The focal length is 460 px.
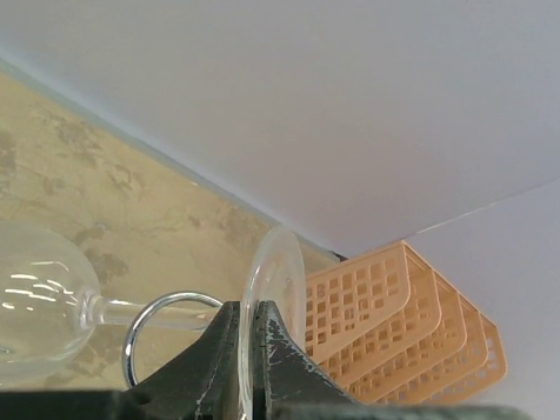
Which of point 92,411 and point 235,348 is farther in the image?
point 235,348

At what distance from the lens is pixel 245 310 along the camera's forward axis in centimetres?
12.9

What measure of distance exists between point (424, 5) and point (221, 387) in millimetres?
542

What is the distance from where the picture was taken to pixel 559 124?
68.9 cm

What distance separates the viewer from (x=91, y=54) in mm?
559

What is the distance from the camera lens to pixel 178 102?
2.062 feet

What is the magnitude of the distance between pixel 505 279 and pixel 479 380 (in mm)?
192

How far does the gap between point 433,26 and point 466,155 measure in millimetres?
266

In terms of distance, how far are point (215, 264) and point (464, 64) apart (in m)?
0.44

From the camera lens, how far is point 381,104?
0.65m

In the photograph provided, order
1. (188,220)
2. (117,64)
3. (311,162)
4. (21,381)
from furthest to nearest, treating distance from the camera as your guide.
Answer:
(311,162) > (188,220) > (117,64) > (21,381)

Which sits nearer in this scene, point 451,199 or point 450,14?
point 450,14

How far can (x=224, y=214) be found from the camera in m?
0.75

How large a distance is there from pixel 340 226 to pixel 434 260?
0.20m

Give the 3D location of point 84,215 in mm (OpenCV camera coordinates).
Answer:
(-235, 7, 544)

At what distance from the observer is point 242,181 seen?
780mm

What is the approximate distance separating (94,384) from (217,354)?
0.45 meters

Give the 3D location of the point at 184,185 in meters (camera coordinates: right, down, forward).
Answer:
(-0.147, -0.037, 0.703)

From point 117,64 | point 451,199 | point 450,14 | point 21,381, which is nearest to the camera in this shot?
point 21,381

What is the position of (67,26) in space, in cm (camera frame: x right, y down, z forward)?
(-24.3, -20.9, 52.7)

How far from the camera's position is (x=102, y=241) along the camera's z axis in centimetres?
54.9

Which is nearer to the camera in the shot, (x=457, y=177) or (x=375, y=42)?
(x=375, y=42)

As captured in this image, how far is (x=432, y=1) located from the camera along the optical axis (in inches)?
20.41
